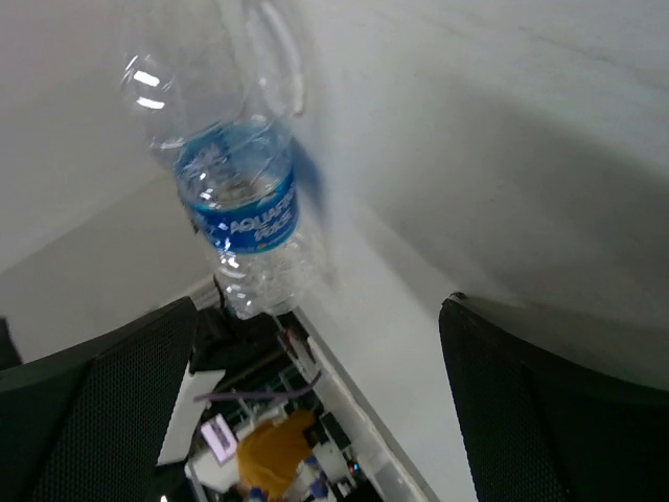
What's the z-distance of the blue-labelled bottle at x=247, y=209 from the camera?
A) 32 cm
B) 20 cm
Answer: B
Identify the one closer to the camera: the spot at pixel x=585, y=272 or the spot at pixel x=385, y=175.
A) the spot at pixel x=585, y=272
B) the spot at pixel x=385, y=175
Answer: A
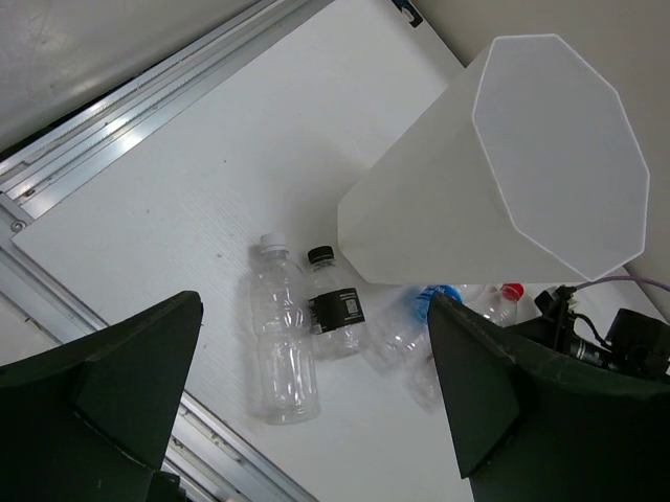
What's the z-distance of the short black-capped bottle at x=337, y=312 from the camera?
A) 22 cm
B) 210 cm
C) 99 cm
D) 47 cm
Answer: D
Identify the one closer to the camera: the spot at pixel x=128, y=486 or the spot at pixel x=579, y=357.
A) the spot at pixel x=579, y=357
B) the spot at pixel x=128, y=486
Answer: B
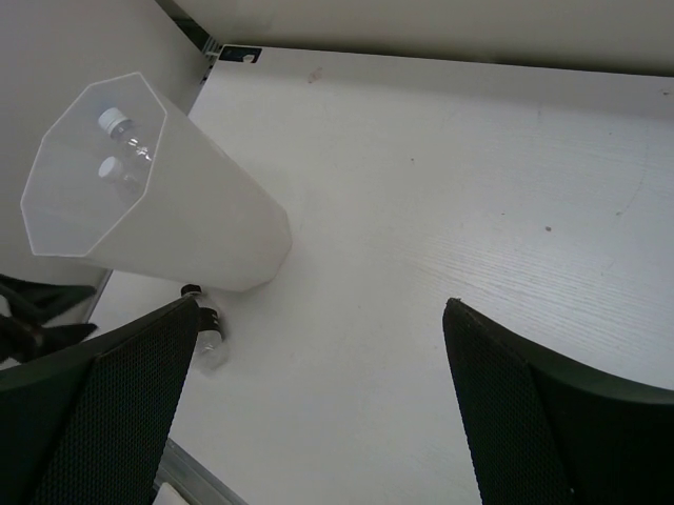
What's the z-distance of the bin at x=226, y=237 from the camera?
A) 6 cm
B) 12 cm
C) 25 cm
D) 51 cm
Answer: D
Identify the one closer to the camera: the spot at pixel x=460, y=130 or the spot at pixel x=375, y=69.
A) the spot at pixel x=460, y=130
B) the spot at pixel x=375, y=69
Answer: A
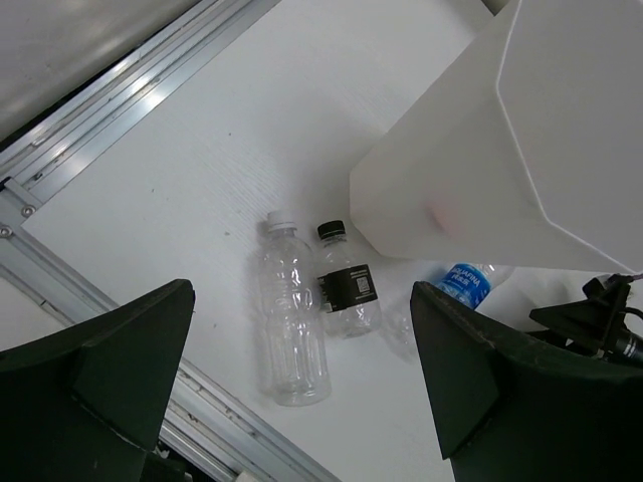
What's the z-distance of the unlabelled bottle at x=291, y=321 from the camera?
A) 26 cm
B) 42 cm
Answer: B
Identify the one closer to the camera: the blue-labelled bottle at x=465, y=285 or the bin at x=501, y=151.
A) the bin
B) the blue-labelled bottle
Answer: A
